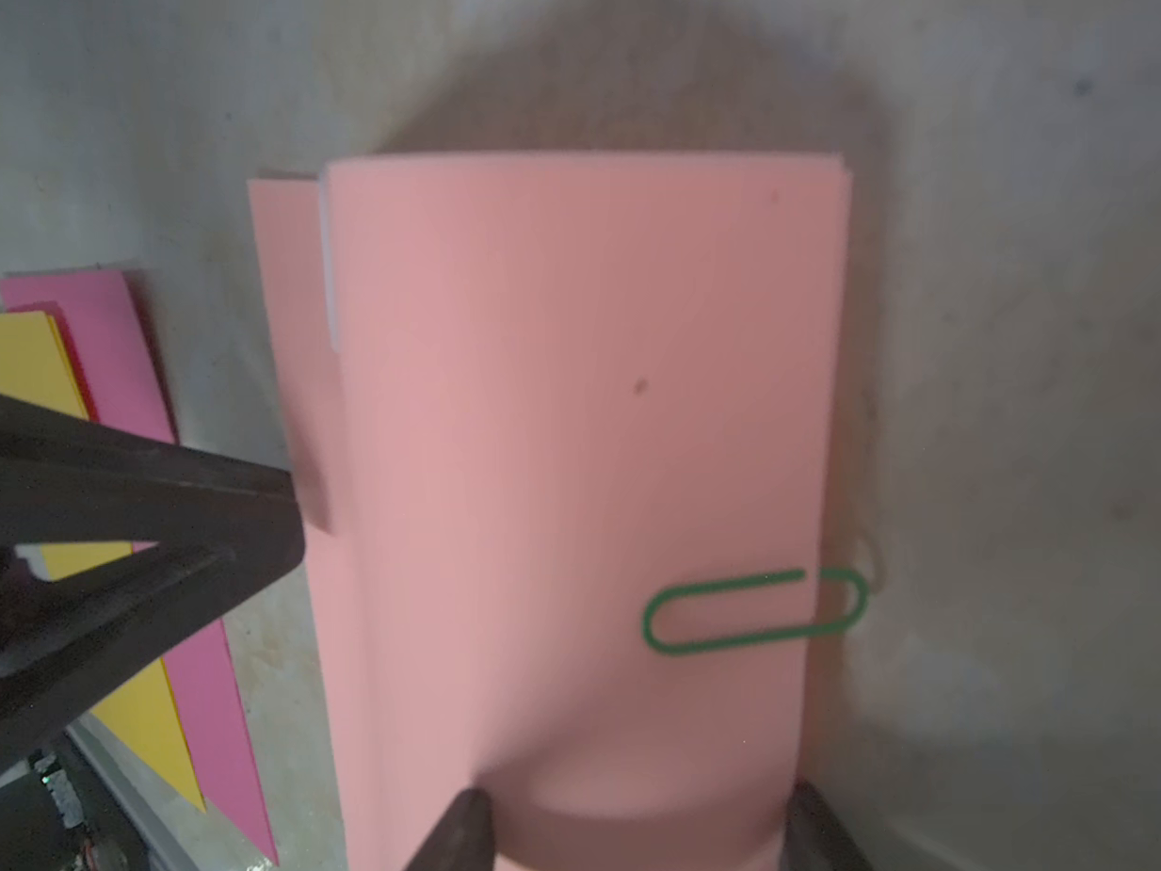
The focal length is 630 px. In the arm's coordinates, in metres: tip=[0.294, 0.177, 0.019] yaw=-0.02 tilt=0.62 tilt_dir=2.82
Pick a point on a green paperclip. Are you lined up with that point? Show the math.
Green paperclip: pixel (754, 613)
Spot straight below the gripper: (643, 802)
Offset right in the image: about 0.015 m
Offset up in the image: about 0.035 m
Image right, in the arm's axes = (cos(yaw), sin(yaw)) = (cos(-0.02), sin(-0.02)) = (1.000, -0.020)
Image up, in the arm's axes = (-sin(yaw), cos(yaw)) = (0.020, 1.000)
Move = offset right * image right + offset up * image up = 0.015 * (1.000, -0.020) + 0.035 * (0.020, 1.000) = (0.016, 0.035) m
Target = tip + move = (0.294, 0.177) + (0.016, 0.035) = (0.310, 0.212) m
Distance to move = sqrt(0.016^2 + 0.035^2) = 0.038 m
Lined up (within 0.02 m)? 0.038 >= 0.02, so no
